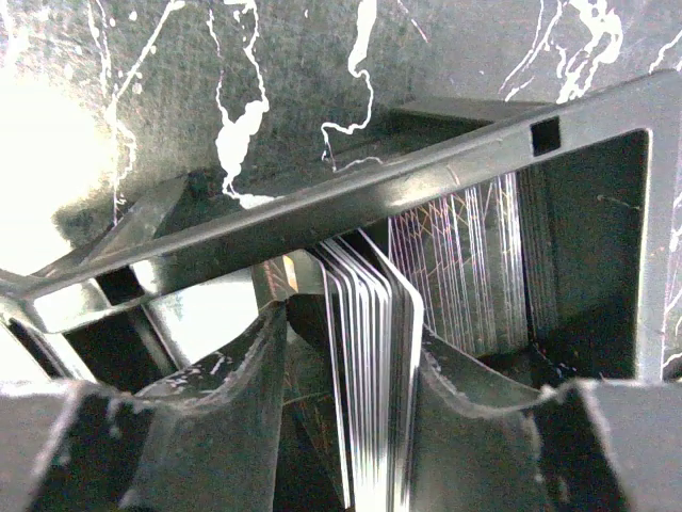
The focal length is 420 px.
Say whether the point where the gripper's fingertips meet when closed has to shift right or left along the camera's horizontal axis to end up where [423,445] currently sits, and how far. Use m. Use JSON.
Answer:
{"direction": "right", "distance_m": 0.017}

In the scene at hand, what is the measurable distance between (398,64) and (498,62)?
4.0 cm

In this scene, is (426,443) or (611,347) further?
(611,347)

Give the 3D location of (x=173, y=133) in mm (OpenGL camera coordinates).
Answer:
(-58, 43, -141)

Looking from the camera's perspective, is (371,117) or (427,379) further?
(371,117)

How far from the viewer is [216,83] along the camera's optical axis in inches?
5.44

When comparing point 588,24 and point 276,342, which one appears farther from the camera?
point 588,24

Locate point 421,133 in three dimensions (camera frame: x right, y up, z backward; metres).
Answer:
(0.026, 0.043, -0.141)

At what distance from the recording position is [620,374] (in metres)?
0.15

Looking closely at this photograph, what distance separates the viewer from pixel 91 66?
128 mm

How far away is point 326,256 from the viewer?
10.2 centimetres

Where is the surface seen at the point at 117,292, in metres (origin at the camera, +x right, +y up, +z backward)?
(-0.045, -0.006, -0.082)

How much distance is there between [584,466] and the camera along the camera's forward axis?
3.4 centimetres

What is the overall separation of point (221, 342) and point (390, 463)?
9.1cm

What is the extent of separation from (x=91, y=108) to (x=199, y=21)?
0.146 feet

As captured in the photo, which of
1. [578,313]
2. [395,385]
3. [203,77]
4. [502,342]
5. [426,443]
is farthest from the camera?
[502,342]

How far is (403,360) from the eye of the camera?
0.10m

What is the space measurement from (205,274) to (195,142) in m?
0.08

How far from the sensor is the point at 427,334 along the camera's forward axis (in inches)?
4.31

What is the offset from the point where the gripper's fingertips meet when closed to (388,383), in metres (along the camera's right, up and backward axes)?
(0.013, -0.012, 0.043)

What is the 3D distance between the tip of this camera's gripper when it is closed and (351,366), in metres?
0.05

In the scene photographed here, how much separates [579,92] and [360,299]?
0.14 m

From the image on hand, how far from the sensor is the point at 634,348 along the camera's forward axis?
0.450ft

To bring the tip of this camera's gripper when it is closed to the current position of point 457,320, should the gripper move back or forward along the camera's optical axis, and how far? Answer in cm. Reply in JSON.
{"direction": "forward", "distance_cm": 4.4}

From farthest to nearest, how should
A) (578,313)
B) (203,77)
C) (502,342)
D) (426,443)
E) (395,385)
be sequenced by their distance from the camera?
(502,342) > (578,313) > (203,77) > (395,385) > (426,443)

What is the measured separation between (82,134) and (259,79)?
2.38 inches

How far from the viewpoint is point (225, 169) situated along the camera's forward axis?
5.86 inches
